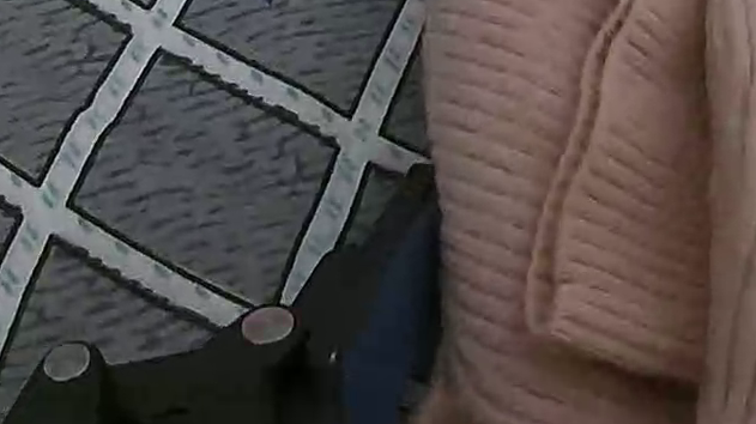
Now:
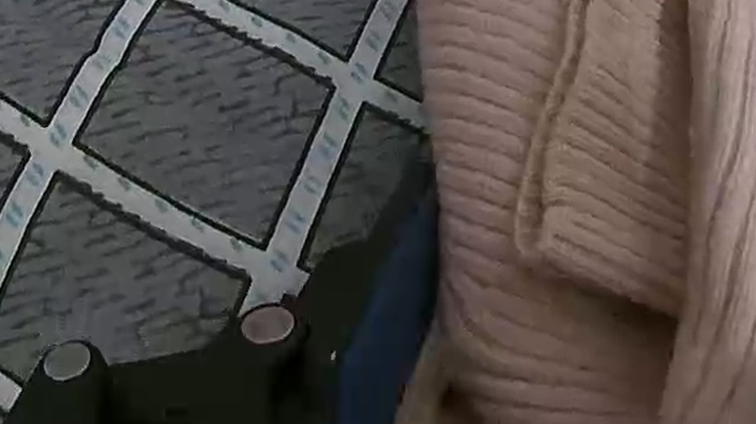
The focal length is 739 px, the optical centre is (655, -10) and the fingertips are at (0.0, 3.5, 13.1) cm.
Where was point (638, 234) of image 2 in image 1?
[653, 306]
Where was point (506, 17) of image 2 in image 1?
[515, 73]
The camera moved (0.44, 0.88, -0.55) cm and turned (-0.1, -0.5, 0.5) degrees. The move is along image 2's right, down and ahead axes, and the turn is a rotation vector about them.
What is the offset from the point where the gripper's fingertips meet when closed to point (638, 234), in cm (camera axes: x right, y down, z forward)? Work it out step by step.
Same point in image 1: (653, 306)
Lens distortion: too large to triangulate
Estimated depth ≈ 10.2 cm
Right of the camera = (x - centre x) · depth / focal length = (638 - 655) · 10.2 / 739 = -0.2 cm
Down from the camera = (y - centre y) · depth / focal length = (234 - (-10)) · 10.2 / 739 = 3.4 cm
Offset = (right, down, depth) - fingertips = (-0.2, 3.4, 10.2) - (0.0, 3.5, 13.1) = (-0.2, -0.1, -2.9) cm
Between the fingers? maybe
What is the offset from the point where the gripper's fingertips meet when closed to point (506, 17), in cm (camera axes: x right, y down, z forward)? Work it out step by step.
Same point in image 1: (515, 73)
Lens distortion: small
Without the rotation = (515, 73) rotated by (0.1, 0.5, -0.5) degrees = (522, 73)
Disparity in y = 73 - 17 = 56 px
Pixels from centre = 73 - (-10) = 83 px
Depth = (focal length · move down - pixels from centre · move ahead) / disparity = (739 · 0.88 - 83 · (-0.55)) / 56 = (650.32 - (-45.65)) / 56 = 695.97 / 56 = 12.4 cm
Right of the camera = (x - centre x) · depth / focal length = (506 - 655) · 12.4 / 739 = -2.5 cm
Down from the camera = (y - centre y) · depth / focal length = (17 - (-10)) · 12.4 / 739 = 0.5 cm
Offset = (right, down, depth) - fingertips = (-2.5, 0.5, 12.4) - (0.0, 3.5, 13.1) = (-2.5, -3.0, -0.7) cm
Between the fingers? no
